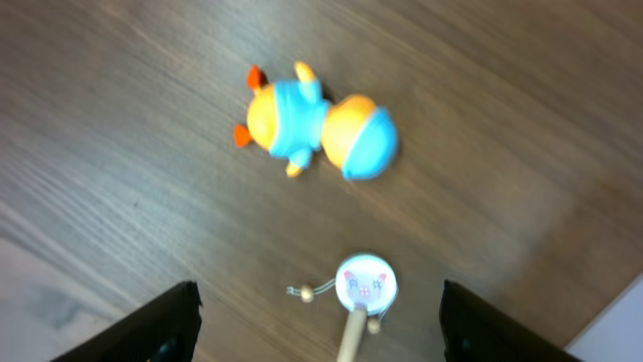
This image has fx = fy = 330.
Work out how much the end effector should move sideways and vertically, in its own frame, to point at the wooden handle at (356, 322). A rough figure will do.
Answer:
Go 3 cm right and 15 cm down.
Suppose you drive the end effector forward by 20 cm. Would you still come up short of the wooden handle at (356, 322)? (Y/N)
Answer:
N
